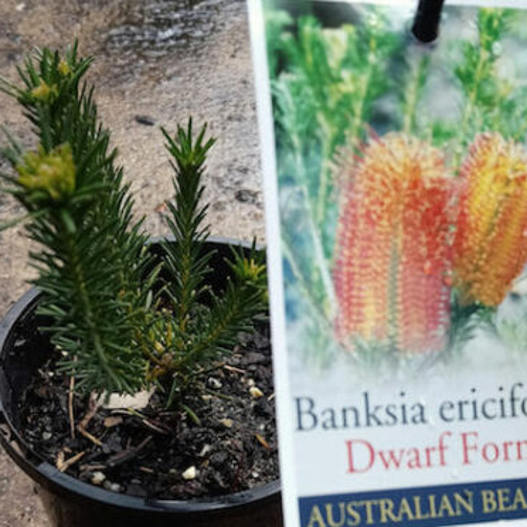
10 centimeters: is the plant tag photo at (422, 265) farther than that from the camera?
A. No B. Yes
B.
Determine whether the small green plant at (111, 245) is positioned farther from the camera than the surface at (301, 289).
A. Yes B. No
A.
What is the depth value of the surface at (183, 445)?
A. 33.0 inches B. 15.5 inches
B.
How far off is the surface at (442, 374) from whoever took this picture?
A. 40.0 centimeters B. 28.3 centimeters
B.
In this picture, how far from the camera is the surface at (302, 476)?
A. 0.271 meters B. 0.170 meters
A.
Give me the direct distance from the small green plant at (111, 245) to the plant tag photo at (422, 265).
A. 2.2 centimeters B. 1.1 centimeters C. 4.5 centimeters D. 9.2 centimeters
D.
